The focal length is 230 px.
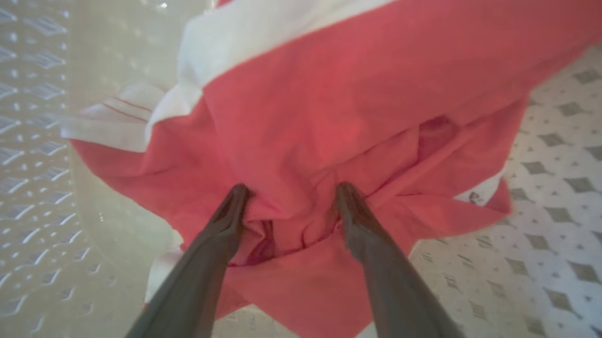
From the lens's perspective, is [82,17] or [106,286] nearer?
[82,17]

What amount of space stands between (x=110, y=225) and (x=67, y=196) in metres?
0.026

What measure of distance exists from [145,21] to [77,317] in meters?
0.146

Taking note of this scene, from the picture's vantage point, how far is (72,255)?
11.1 cm

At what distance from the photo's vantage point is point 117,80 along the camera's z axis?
0.100 meters

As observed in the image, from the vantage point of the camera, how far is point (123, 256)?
128mm

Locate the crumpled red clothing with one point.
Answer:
(352, 94)

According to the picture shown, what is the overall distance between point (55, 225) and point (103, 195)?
0.076ft

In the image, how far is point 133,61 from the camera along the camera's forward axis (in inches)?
3.92

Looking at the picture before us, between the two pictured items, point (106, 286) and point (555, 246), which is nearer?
point (555, 246)

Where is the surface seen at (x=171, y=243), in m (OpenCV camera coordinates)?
(-0.079, 0.050, 0.142)

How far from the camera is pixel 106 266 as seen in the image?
123 mm

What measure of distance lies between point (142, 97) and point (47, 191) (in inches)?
2.33

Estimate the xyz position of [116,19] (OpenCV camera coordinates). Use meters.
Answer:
(-0.074, -0.058, 0.089)

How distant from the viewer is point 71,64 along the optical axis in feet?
0.283

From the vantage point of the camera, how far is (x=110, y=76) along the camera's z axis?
9.8cm

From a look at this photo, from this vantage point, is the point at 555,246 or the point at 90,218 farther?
the point at 90,218

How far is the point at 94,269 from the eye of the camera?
0.390 ft
